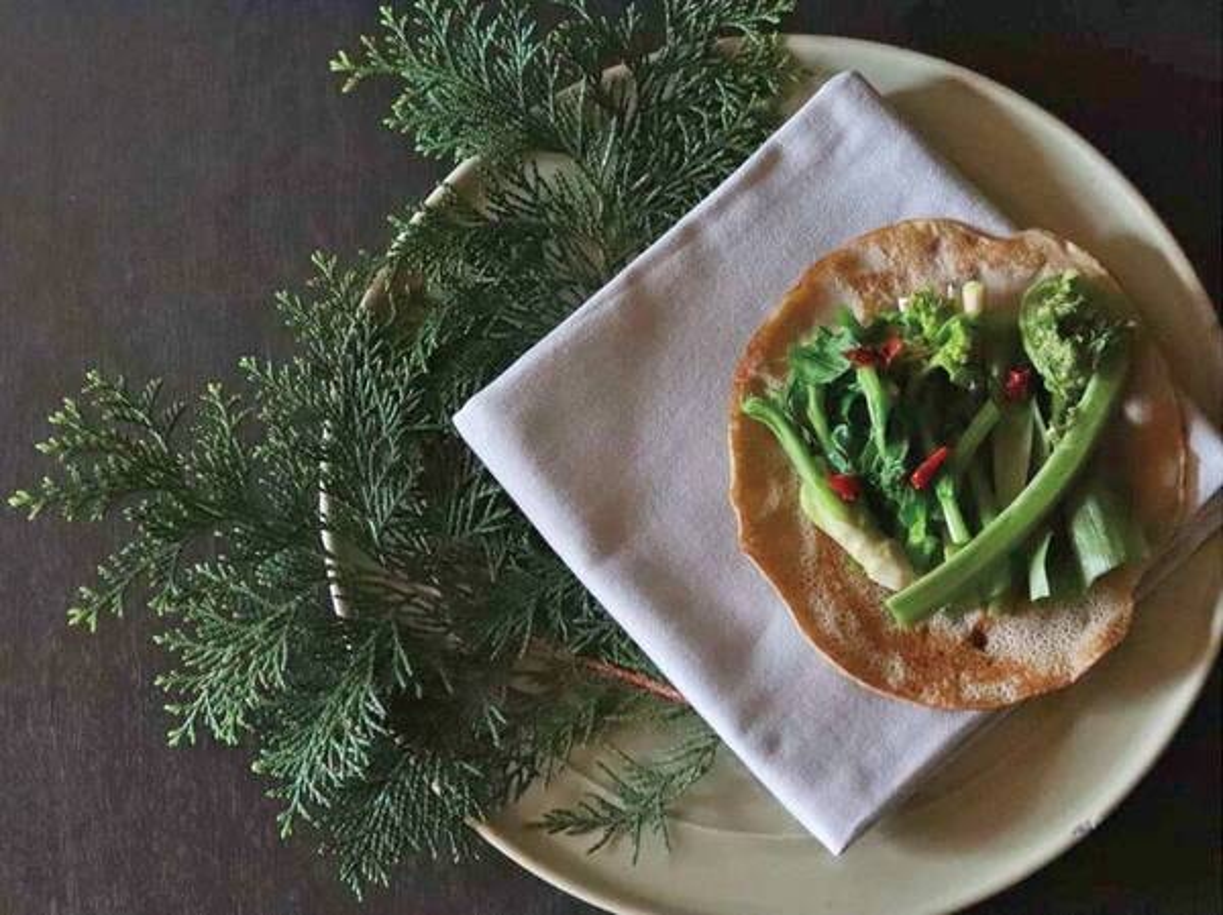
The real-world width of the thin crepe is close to 145 mm.
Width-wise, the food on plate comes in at 136 mm.
